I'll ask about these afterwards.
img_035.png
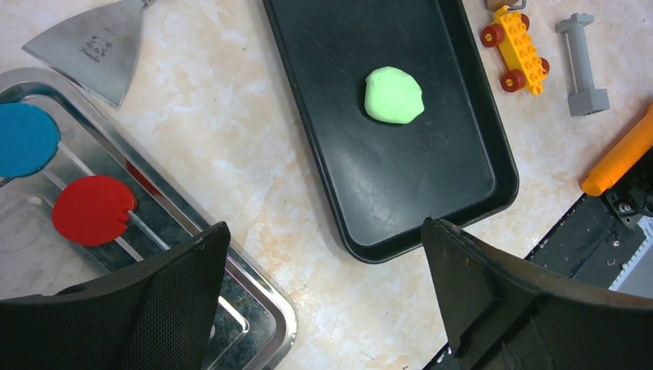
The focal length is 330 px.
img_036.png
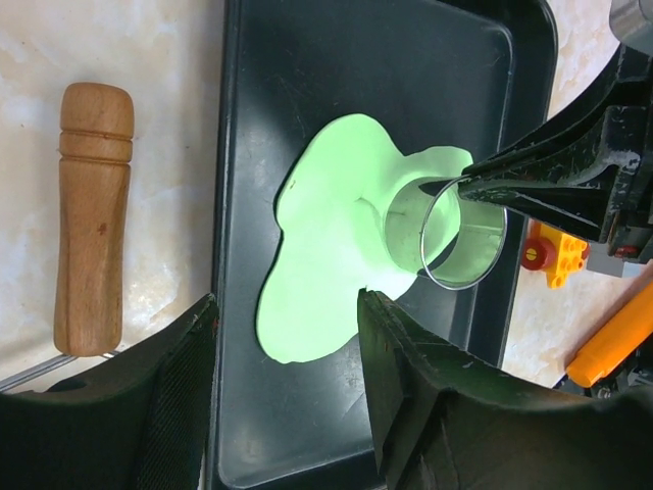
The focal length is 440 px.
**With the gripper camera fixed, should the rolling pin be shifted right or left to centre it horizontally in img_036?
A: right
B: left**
A

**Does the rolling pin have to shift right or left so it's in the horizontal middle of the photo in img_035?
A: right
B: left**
B

